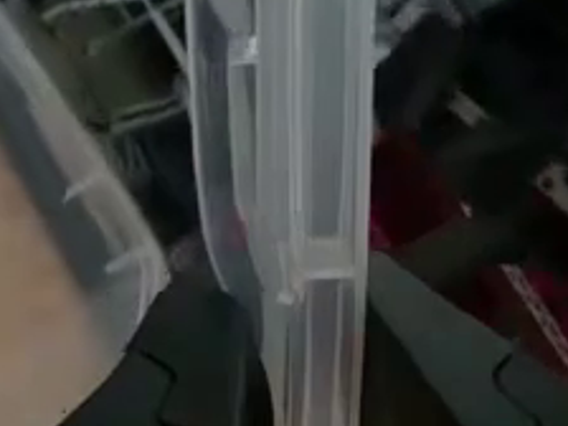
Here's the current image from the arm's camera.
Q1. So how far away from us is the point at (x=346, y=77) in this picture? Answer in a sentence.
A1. Measured from the camera, the point at (x=346, y=77) is 8.4 cm away.

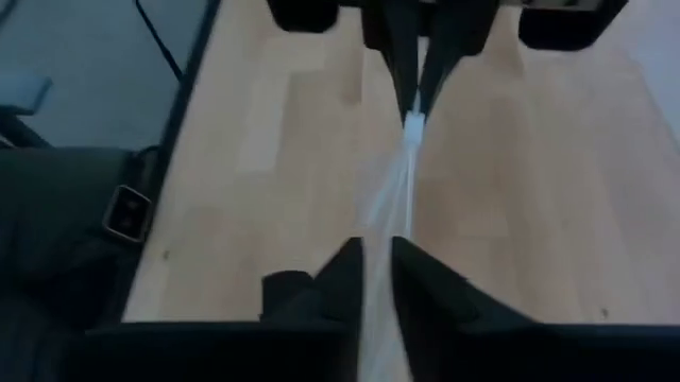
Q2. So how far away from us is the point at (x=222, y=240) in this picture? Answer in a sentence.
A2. Measured from the camera, the point at (x=222, y=240) is 31.8 cm away.

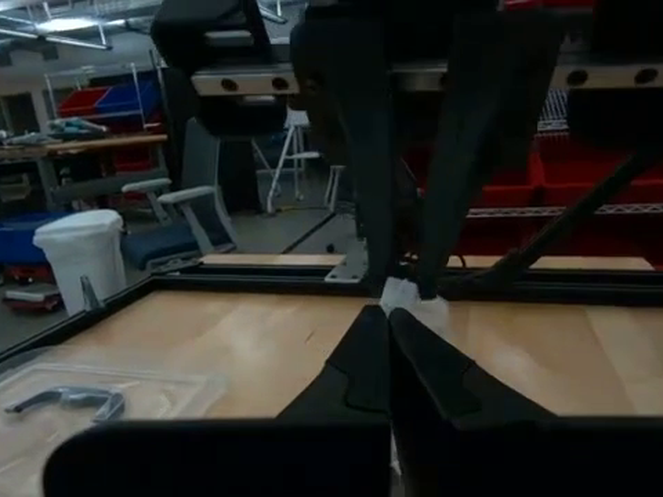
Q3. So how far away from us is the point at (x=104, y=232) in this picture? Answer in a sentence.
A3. Measured from the camera, the point at (x=104, y=232) is 224.1 cm away.

